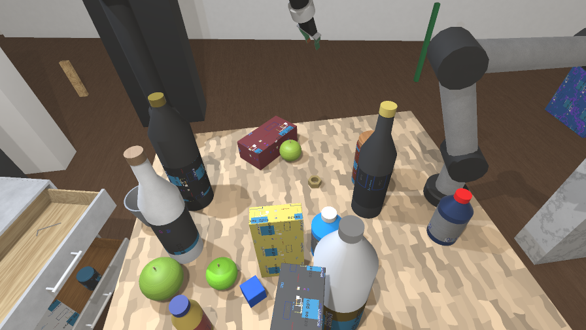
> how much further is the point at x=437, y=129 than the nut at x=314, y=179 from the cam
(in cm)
155.9 cm
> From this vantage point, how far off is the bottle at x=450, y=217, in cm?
60.5 cm
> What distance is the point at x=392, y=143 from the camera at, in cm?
59.0 cm
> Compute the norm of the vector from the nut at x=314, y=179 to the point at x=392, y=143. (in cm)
27.7 cm
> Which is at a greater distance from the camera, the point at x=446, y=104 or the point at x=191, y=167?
The point at x=191, y=167
